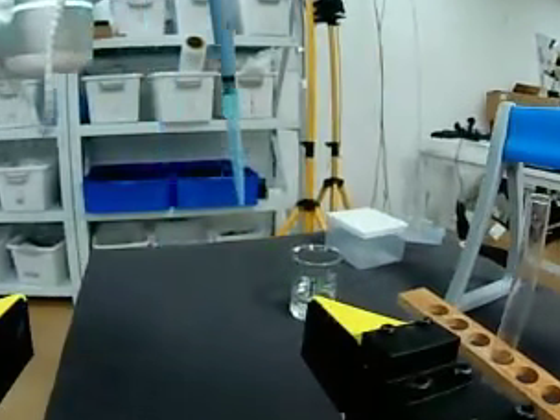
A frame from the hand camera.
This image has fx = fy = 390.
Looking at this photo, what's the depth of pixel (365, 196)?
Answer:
I'd estimate 2.828 metres.
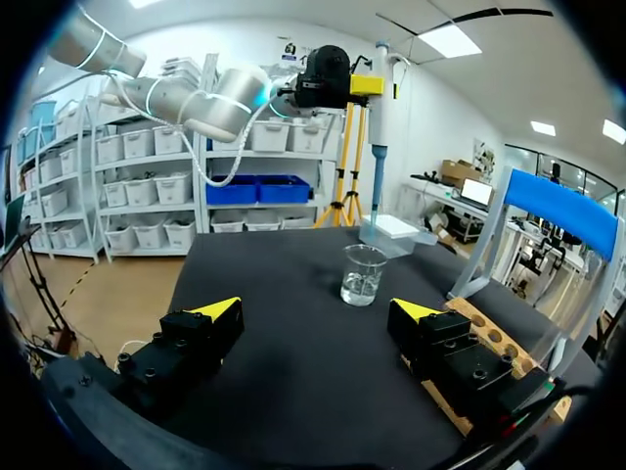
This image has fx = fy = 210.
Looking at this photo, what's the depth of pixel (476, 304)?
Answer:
I'd estimate 0.298 metres.
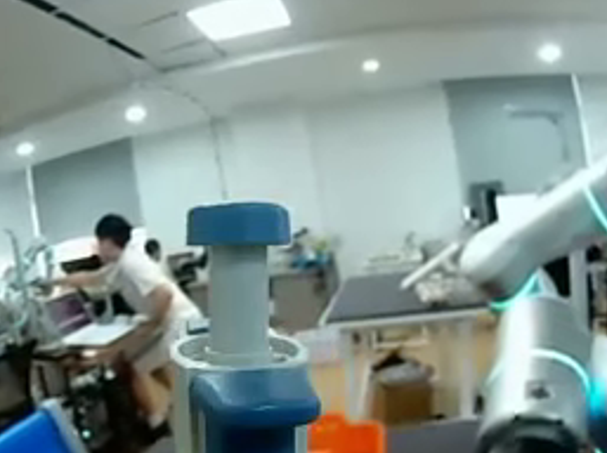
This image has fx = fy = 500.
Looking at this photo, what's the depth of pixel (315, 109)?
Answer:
I'd estimate 5.568 metres.
